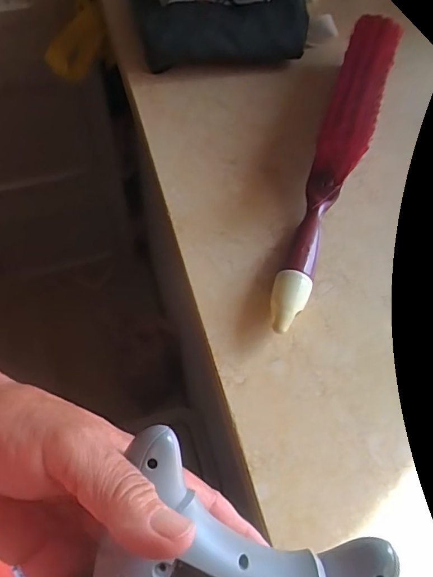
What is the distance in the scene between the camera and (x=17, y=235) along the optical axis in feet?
3.682

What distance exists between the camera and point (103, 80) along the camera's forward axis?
743 millimetres

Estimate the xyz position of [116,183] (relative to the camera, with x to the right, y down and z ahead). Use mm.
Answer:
(-238, -251, 1037)

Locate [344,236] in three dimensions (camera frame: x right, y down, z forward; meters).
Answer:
(0.122, -0.050, 0.416)

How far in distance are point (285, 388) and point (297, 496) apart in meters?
0.077

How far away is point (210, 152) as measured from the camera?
0.449 metres

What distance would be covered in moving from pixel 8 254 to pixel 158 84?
0.868 metres

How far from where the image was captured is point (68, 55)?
706 millimetres

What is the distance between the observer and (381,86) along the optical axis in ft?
1.349

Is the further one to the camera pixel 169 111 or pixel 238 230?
pixel 169 111

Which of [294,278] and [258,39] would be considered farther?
[258,39]

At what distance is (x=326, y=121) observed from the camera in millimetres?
380

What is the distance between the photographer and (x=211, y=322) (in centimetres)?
36.9

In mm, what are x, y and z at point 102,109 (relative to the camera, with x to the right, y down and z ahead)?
(-212, -333, 809)

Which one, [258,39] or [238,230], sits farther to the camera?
[258,39]

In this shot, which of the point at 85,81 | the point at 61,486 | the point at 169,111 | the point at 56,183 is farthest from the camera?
the point at 56,183

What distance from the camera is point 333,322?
376 millimetres

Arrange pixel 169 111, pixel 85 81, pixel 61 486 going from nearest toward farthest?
1. pixel 61 486
2. pixel 169 111
3. pixel 85 81

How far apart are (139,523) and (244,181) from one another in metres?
0.343

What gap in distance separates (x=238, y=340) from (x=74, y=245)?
0.977m

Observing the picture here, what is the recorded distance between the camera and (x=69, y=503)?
206 mm

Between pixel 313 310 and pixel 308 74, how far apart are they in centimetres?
29.9

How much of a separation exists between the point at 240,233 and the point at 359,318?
0.133 meters
